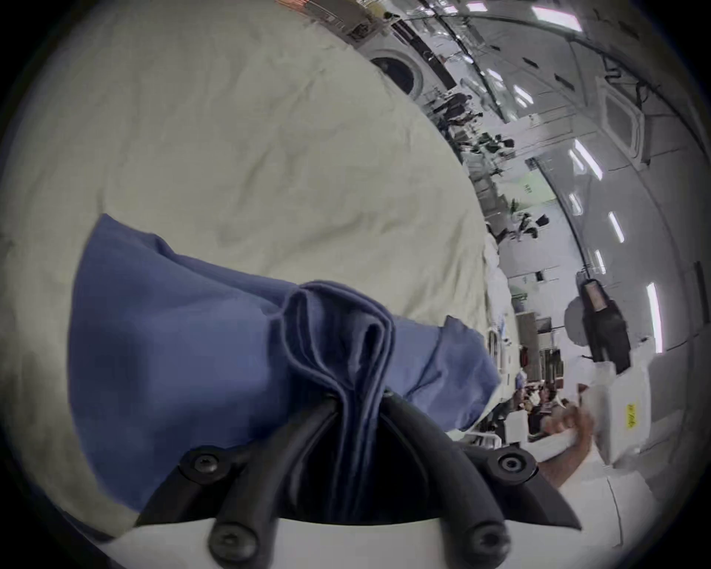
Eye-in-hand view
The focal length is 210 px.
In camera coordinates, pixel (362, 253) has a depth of one hundred ninety millimetres.
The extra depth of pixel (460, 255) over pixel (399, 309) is one hundred ninety-one millimetres.
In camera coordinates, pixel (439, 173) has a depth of four hundred seventy millimetres.
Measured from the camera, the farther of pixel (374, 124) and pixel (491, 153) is pixel (491, 153).
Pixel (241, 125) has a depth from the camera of one hundred twenty-one millimetres.
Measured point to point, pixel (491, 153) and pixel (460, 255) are four thousand four hundred fifty-two millimetres apart.
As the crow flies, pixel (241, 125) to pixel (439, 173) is four hundred ninety-three millimetres.
